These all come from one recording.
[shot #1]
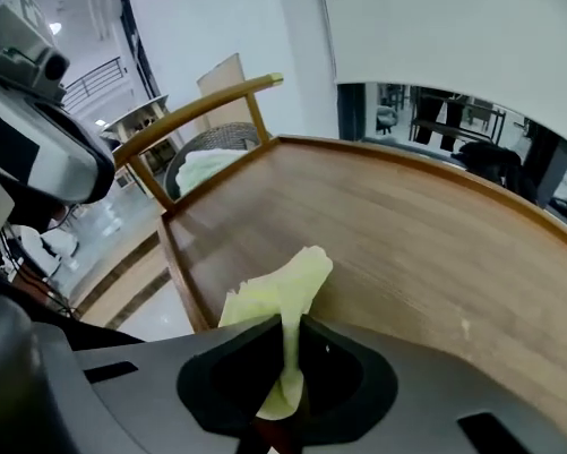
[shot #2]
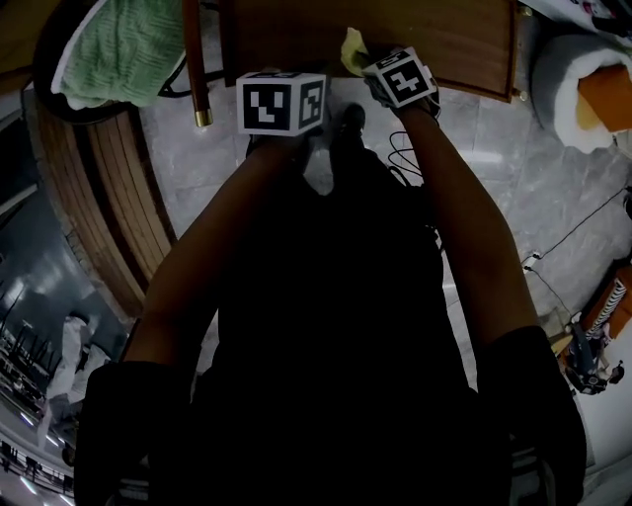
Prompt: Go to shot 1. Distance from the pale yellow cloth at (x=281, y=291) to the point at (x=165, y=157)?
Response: 103 in

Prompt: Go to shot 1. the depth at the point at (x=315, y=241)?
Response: 6 in

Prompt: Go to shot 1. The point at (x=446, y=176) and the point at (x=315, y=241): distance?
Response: 7 in

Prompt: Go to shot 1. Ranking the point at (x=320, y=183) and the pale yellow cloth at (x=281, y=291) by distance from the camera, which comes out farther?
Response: the point at (x=320, y=183)

